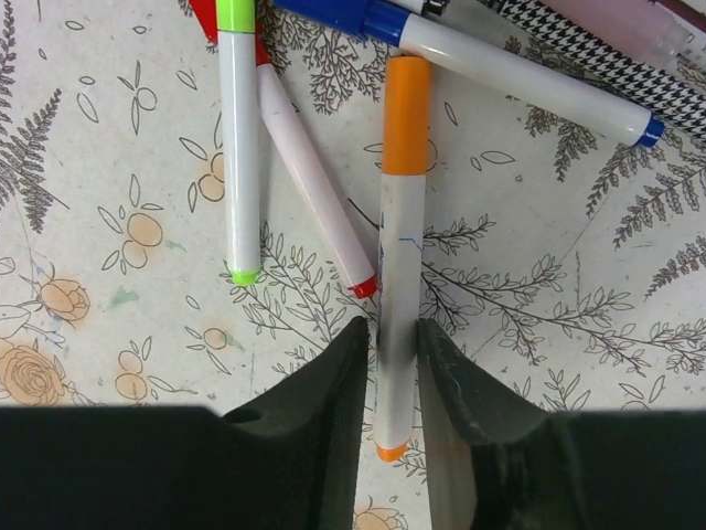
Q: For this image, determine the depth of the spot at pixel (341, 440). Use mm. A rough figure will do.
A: around 84 mm
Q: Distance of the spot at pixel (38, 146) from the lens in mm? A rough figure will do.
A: around 165 mm
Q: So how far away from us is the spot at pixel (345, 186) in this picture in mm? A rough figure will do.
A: around 145 mm
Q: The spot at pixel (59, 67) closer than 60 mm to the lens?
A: no
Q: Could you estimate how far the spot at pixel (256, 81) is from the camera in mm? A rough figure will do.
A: around 139 mm
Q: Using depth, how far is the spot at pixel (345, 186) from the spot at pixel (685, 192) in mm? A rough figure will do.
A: around 96 mm
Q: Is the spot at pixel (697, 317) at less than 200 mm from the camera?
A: yes
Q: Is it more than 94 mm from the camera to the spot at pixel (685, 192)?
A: yes
